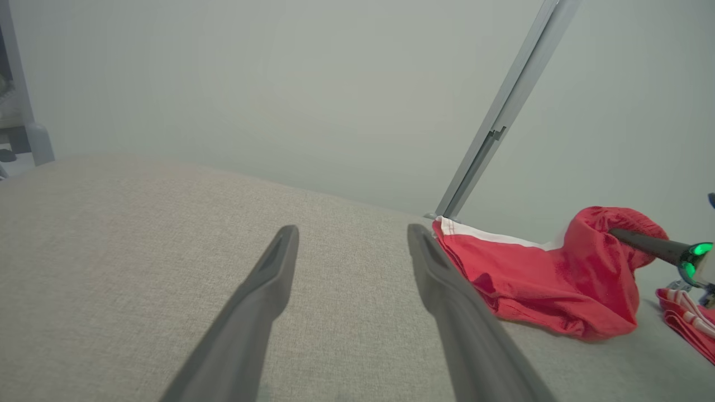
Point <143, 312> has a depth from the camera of 6.9 in.
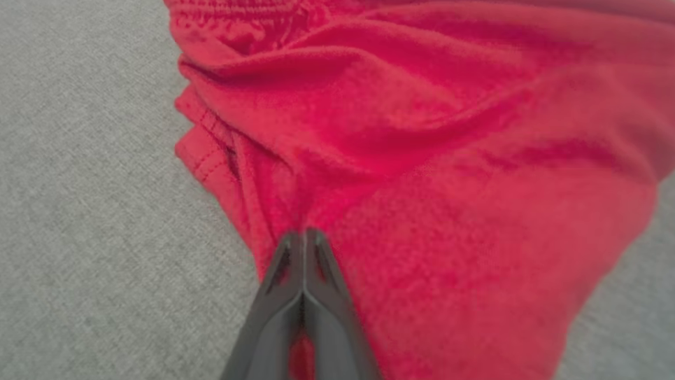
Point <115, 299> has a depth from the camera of 3.8 in.
